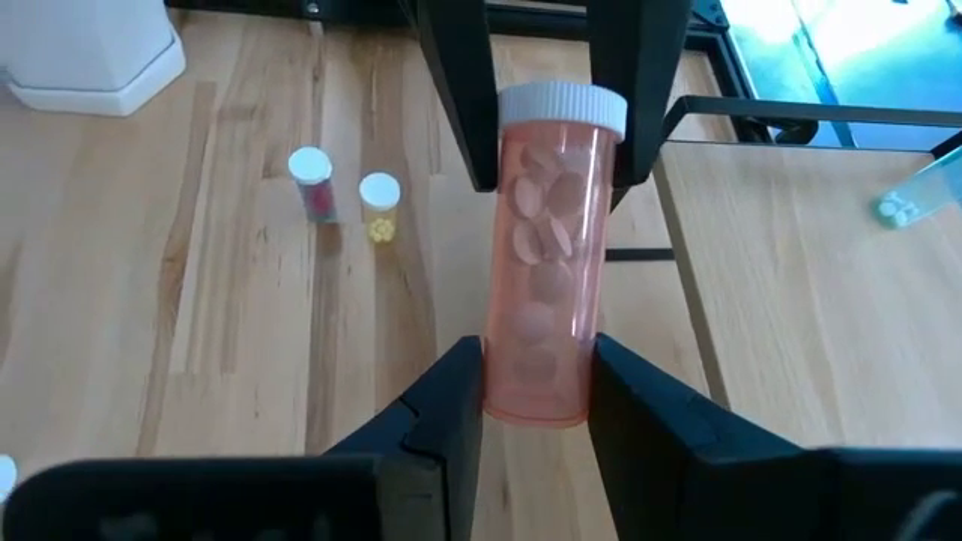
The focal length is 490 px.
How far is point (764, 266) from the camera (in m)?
0.256
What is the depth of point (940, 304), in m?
0.268
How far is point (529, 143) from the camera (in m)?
0.102
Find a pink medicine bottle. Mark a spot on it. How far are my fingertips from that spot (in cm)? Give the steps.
Where the fingertips would meet: at (537, 354), depth ≈ 10.9 cm
Pink medicine bottle: at (544, 257), depth ≈ 10.3 cm
Forward = object depth − fingertip depth = 10.3 − 10.9 = -0.6 cm
Right of the fingertips ≈ 0.1 cm
Down from the fingertips ≈ -2.1 cm
Distance = √(forward² + right² + down²) = √((-0.6)² + 0.1² + (-2.1)²) = 2.2 cm
